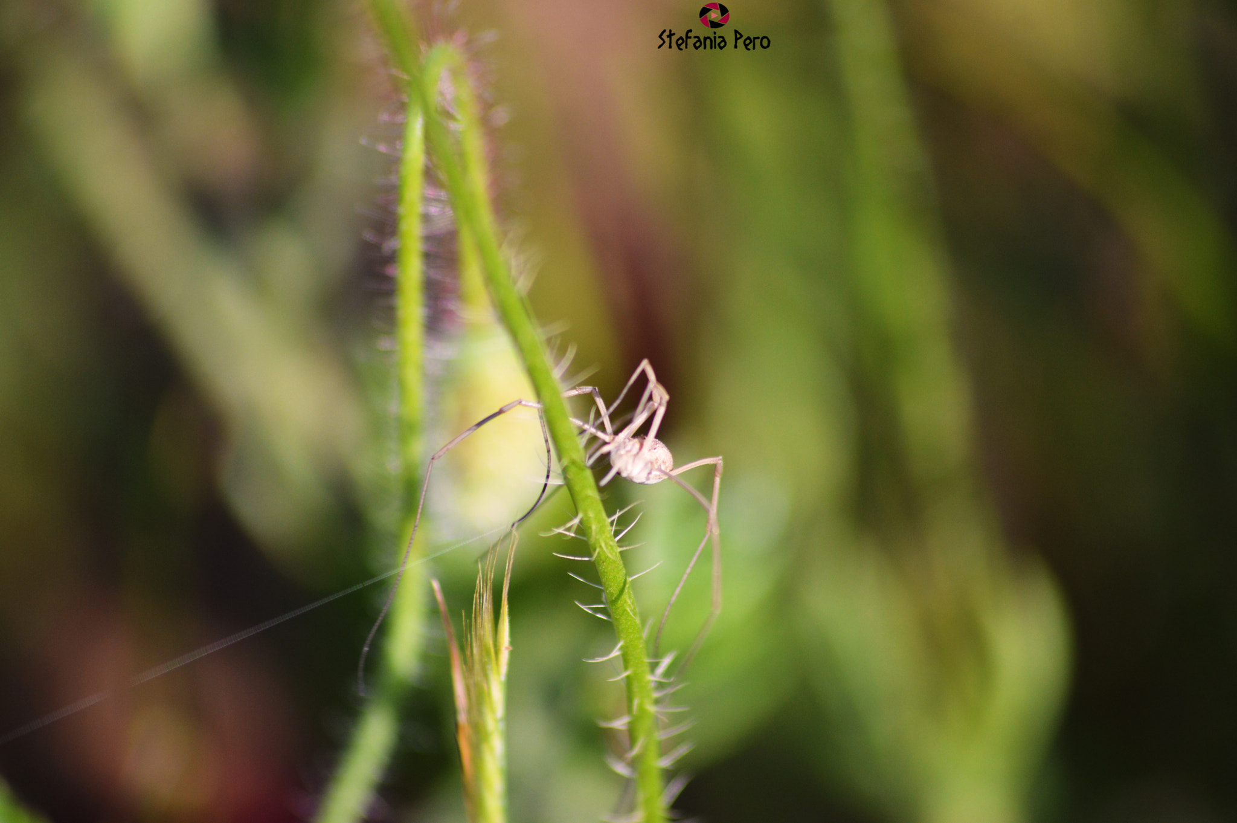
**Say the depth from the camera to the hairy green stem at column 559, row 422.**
Depth: 56 mm.

